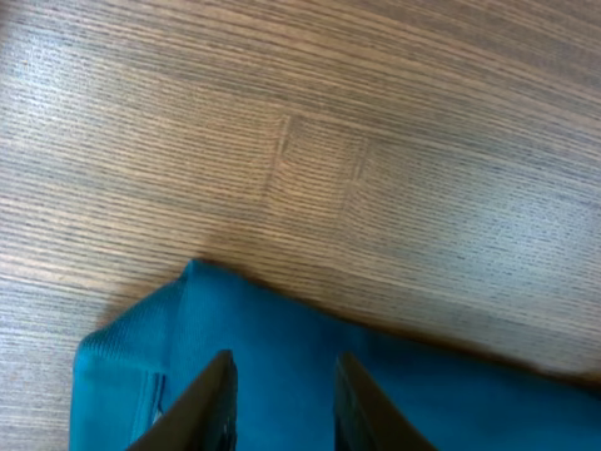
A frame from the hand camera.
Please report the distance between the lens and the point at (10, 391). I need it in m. approx. 0.181 m
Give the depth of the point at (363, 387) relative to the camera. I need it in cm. approx. 7.4 cm
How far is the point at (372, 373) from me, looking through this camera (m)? approx. 0.195 m
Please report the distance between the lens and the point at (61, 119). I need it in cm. approx. 15.7 cm
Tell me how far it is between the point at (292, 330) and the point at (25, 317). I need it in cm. approx. 11.8 cm
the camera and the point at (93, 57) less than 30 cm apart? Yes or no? yes
